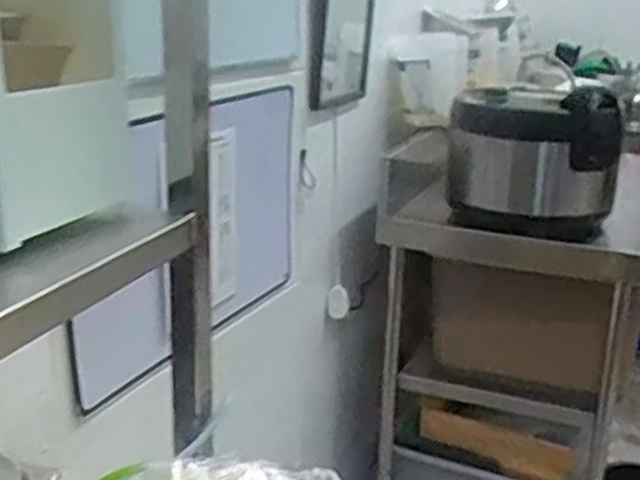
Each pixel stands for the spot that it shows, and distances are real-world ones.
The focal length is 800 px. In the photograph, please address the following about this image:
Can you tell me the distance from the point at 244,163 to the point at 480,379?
2.866 feet

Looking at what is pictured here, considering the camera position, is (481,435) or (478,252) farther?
(481,435)

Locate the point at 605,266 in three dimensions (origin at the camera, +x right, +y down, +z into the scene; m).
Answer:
(0.564, 0.051, 1.577)

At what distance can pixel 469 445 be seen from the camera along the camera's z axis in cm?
185.2

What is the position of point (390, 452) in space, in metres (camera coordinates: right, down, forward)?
(0.169, 0.513, 1.929)

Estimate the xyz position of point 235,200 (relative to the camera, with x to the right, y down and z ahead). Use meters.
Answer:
(-0.137, -0.064, 1.298)

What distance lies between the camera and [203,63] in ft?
1.85

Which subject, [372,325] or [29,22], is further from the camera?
[372,325]

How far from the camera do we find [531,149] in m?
1.55

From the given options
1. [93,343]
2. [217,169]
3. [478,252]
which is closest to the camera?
[93,343]

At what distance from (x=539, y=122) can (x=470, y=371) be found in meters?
0.65

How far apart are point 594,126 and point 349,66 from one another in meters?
0.61

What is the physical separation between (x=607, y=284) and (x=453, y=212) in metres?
0.35

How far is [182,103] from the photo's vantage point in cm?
57.1

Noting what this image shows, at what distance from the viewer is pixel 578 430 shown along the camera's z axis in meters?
1.77

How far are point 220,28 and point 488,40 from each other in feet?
4.11

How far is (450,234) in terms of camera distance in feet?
5.31

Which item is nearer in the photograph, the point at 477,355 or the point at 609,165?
the point at 609,165

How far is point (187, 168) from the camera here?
1.923 feet

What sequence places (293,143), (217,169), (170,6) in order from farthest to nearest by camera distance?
(293,143)
(217,169)
(170,6)

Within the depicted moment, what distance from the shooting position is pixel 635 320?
67.59 inches

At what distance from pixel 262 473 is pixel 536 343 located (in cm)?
129.5

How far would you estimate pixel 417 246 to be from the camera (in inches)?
63.97
